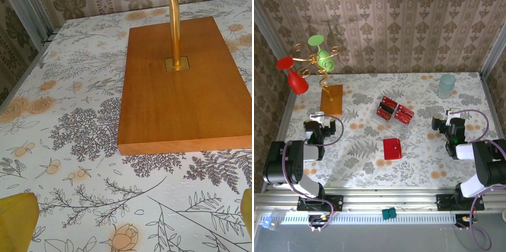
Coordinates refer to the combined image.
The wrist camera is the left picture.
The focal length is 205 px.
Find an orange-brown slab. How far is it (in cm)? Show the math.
Position in the image: (186, 89)
Endpoints: (122, 88), (243, 81)
Size in pixels = sqrt((243 - 122)**2 + (88 - 81)**2) = 121 px
Real size ~ 11.9 cm
Depth = focal length * real size / size in pixels = 205 * 11.9 / 121 = 20.2 cm
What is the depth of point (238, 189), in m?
0.15
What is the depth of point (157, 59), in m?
0.24
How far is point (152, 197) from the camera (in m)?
0.16
